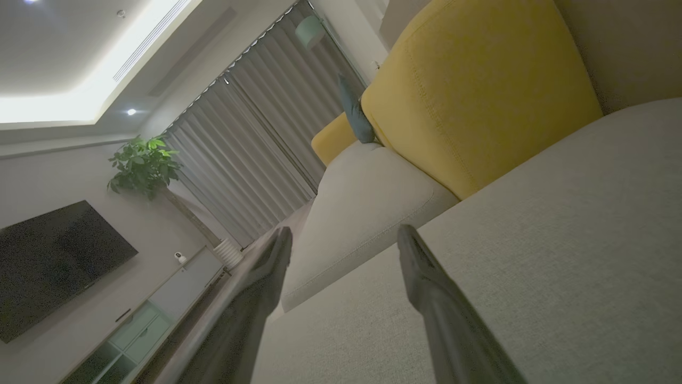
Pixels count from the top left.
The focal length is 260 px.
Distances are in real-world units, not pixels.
distance the spot at (251, 167) to the spot at (368, 28): 2.670 m
the spot at (444, 181)-the spot at (251, 167) closer to camera: the spot at (444, 181)
closer: the spot at (570, 126) or the spot at (181, 316): the spot at (570, 126)
the spot at (392, 303) camera range: 0.344 m
the spot at (392, 303)–the spot at (490, 310) distance: 0.125 m
direct distance the spot at (570, 126)–the spot at (181, 316): 2.867 m
the spot at (368, 28) z-depth: 1.653 m
sensor-to-spot at (490, 310) distance: 0.247 m
